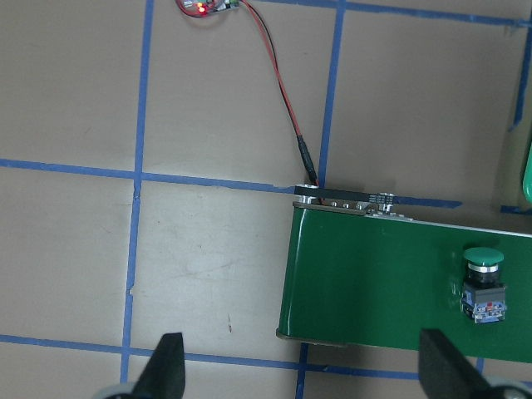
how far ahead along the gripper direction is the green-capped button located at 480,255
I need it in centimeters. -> 26.9 centimeters
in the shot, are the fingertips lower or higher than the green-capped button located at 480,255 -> Lower
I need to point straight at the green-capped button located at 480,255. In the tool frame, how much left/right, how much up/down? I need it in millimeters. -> Right by 223 millimeters / down by 34 millimeters
